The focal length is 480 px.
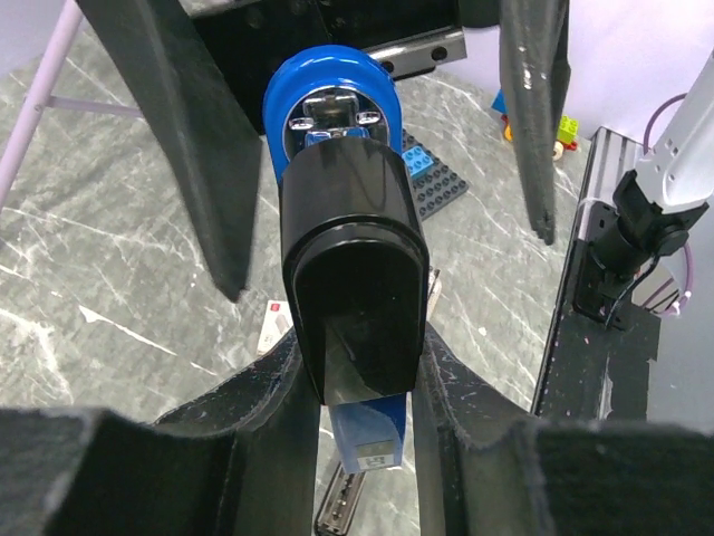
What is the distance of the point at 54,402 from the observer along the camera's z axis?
1.347 ft

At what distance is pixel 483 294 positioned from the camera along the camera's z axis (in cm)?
54.7

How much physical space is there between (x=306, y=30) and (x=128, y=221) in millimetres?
418

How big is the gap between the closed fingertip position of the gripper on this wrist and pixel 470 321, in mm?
396

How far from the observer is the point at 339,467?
41.2 cm

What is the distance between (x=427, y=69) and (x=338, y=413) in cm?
12.8

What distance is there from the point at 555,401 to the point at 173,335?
0.39 metres

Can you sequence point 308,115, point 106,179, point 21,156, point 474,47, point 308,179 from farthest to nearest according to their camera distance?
point 474,47
point 106,179
point 21,156
point 308,115
point 308,179

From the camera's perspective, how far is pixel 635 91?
0.71m

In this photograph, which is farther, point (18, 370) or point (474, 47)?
point (474, 47)

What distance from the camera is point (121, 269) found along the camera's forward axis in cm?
48.6

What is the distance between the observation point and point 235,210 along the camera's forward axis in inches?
6.04

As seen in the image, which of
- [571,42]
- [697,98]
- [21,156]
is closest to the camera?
[697,98]

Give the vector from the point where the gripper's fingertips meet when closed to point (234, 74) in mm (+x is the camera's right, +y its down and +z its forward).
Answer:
(-48, -87, 24)

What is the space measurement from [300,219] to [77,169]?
545 mm

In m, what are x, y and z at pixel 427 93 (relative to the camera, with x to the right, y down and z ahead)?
(0.110, -0.269, 0.737)

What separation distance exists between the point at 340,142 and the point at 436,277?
18.03 inches

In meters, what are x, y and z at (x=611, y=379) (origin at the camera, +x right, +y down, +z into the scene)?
(0.281, 0.123, 0.509)

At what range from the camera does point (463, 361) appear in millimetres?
497

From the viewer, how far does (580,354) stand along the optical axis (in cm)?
52.4

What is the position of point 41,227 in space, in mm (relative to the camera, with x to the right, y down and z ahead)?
(-310, -40, 496)

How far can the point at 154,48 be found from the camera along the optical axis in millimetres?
135

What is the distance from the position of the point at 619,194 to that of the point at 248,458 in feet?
1.89

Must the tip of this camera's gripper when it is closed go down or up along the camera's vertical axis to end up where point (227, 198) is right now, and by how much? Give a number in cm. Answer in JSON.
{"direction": "up", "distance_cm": 3.9}

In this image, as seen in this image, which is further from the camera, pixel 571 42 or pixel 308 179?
pixel 571 42

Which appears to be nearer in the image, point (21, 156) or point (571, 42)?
point (21, 156)

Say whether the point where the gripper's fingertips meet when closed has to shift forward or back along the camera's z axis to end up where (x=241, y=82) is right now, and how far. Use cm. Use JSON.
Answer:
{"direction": "forward", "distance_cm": 2.7}
